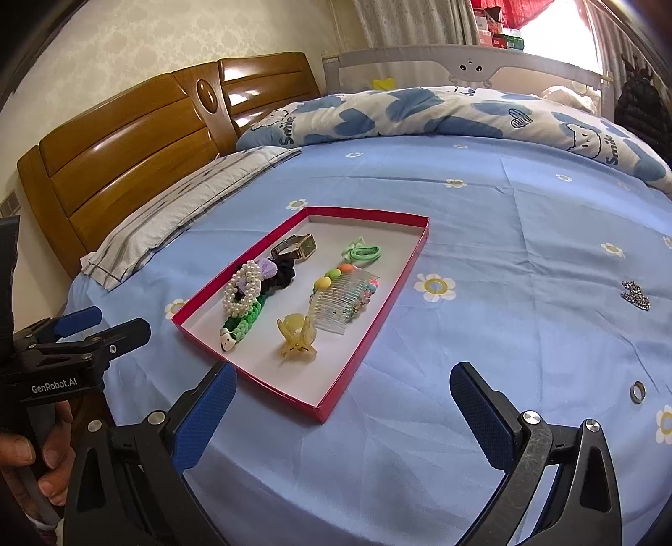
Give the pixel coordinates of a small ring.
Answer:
(637, 392)

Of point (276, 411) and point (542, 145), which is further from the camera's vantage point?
point (542, 145)

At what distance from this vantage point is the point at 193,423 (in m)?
0.069

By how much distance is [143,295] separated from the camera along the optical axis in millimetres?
359

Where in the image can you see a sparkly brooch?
[635,294]

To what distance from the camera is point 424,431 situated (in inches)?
6.21

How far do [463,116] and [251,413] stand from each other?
951 mm

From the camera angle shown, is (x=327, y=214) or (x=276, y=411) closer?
(x=276, y=411)

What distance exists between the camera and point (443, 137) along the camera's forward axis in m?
0.718

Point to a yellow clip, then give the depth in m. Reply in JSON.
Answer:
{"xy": [297, 339], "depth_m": 0.214}

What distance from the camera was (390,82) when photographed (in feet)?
4.079

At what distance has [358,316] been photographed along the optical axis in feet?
0.833

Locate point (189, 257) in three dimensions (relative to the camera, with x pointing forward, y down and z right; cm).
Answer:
(43.0, -5.9, -29.1)

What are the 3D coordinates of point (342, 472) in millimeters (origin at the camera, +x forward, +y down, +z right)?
(142, 123, 1)

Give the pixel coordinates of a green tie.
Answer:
(361, 252)

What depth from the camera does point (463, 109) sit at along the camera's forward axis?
0.647m

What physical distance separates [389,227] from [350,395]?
257 mm

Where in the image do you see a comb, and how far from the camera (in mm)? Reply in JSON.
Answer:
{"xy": [340, 305], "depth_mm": 254}

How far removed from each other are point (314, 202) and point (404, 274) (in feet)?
0.971

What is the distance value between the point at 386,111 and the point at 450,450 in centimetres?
96.3

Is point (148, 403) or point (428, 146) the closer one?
point (148, 403)

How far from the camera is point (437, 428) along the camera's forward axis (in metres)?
0.157
